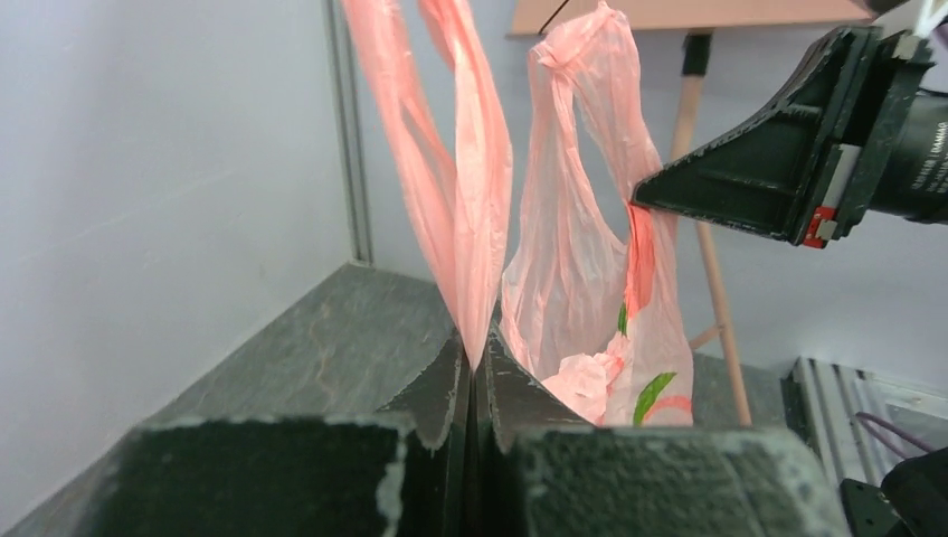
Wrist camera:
**I'm aiming for the black cylinder at (910, 196): left or right from here? Tell me briefly.**
My answer: right.

**distance camera the black cylinder at (910, 196)
Tell me briefly.**
Its depth is about 22.2 cm.

